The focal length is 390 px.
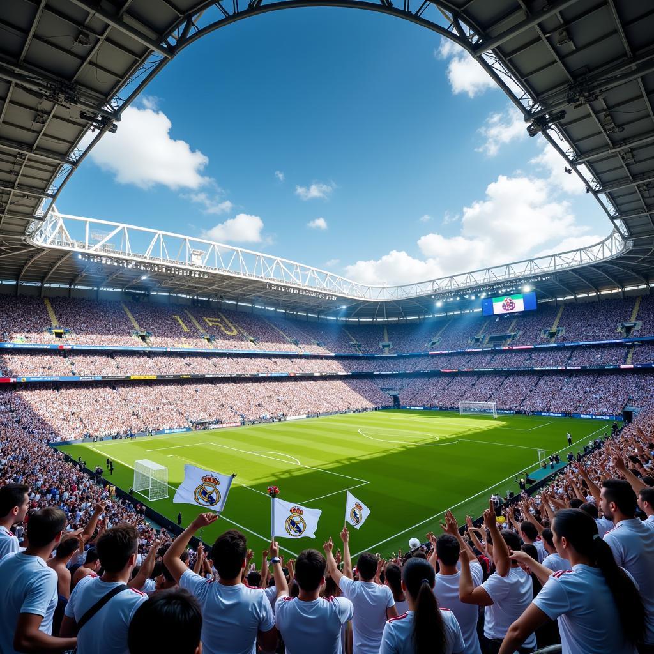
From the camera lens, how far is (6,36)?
1158 centimetres

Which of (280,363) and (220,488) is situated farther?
(280,363)

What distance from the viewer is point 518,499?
753 inches

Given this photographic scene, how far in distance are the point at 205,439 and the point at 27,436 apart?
1391 cm

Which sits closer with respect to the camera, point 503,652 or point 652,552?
point 503,652

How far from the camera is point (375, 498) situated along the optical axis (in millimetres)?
21438

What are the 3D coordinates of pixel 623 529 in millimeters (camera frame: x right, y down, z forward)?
(2930, 2001, 3887)

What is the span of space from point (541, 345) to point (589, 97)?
153ft

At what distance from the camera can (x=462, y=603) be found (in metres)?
3.95

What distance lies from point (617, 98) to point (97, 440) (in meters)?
43.1

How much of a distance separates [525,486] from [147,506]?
20260 millimetres

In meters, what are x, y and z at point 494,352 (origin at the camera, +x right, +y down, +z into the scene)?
(25.81, 3.88, 60.44)

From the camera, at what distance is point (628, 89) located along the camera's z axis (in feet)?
47.1

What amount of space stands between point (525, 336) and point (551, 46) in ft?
169

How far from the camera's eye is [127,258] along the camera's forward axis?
38250 mm

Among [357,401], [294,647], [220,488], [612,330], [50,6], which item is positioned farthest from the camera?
[357,401]

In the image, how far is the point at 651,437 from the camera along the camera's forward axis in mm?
15141

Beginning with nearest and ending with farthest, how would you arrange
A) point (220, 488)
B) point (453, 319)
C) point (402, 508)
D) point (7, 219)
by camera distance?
point (220, 488) < point (402, 508) < point (7, 219) < point (453, 319)

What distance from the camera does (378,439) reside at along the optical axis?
36969 mm

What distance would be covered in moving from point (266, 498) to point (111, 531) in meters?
20.3

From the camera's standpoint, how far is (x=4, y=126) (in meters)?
15.5

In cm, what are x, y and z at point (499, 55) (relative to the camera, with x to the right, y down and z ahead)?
(579, -911, 1316)

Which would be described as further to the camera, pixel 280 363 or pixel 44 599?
pixel 280 363
